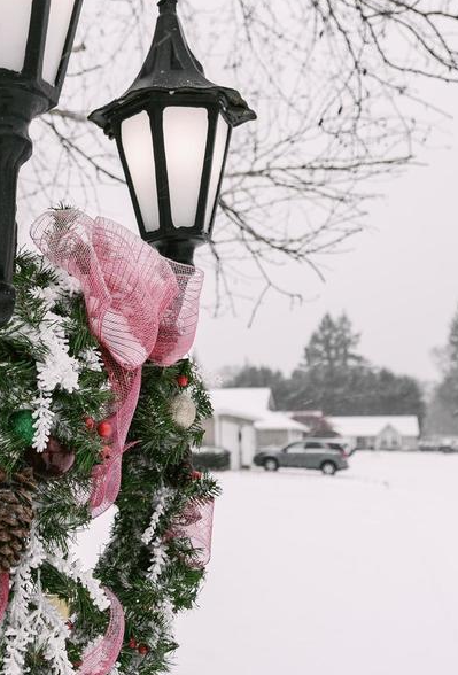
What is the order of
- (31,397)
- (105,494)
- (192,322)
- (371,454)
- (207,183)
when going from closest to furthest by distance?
1. (31,397)
2. (105,494)
3. (192,322)
4. (207,183)
5. (371,454)

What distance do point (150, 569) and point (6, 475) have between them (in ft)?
2.85

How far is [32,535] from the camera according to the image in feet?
4.87

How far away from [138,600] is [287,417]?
5138 cm

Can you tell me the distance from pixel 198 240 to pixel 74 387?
1.24 m

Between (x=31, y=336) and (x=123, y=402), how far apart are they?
0.35 metres

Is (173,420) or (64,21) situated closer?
(64,21)

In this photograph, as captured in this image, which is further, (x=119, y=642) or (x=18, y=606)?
(x=119, y=642)

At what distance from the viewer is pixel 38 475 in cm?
151

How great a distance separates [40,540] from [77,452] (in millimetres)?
183

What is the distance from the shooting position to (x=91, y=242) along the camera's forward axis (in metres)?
1.74

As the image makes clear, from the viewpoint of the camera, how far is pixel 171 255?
105 inches

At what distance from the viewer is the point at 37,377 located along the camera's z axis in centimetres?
147

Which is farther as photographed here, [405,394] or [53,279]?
[405,394]

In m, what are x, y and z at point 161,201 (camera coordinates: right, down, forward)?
(-0.22, -0.43, 2.57)

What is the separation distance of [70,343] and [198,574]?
95 centimetres

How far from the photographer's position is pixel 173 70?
8.64 ft

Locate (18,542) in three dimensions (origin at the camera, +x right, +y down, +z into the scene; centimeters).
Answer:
(-37, 36, 140)

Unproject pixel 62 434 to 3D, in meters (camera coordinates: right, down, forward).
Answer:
(-0.31, 0.18, 1.49)

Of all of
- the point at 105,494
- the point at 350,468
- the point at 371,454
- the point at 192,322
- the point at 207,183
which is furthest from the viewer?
the point at 371,454

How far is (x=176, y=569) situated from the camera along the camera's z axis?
2.23m

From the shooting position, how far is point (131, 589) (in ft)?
7.11

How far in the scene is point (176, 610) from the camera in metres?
2.23
